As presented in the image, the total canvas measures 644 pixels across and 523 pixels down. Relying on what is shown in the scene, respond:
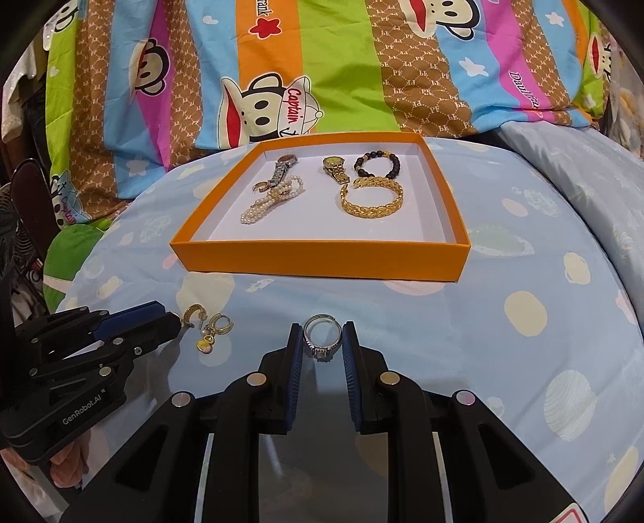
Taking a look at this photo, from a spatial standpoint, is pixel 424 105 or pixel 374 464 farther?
pixel 424 105

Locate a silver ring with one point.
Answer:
(322, 336)

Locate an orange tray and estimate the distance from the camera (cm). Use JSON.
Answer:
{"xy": [322, 259], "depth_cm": 14.8}

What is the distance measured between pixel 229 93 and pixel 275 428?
0.538 meters

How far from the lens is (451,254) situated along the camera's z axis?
0.127 metres

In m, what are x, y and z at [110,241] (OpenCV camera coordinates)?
(-0.310, -0.043, 0.262)

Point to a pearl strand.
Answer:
[270, 201]

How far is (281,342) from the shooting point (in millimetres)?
136

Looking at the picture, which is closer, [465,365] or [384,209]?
[465,365]

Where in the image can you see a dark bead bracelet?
[378,165]

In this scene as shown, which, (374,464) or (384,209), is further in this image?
(384,209)

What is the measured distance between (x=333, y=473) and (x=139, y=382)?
0.455 feet

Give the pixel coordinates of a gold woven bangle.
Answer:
[372, 198]

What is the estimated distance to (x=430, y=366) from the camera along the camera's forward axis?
0.113 m

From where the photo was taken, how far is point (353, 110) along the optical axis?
39.3 cm

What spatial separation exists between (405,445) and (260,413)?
43mm

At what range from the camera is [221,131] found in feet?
1.389

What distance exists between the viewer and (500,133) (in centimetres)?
30.0

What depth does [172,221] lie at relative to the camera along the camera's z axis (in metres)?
0.253

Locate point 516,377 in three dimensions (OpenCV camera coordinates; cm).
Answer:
(10.4, 5.8, 9.6)

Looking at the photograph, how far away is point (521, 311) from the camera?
12.0 cm

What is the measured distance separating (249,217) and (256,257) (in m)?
0.076
